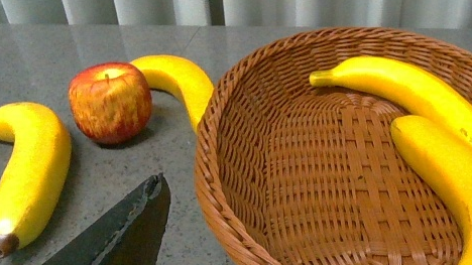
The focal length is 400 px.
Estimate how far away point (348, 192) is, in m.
0.303
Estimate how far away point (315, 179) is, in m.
0.315
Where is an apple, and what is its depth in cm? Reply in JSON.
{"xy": [110, 95], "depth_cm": 34.7}
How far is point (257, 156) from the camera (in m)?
0.329
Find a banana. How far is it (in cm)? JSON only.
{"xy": [22, 203], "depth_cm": 26.9}
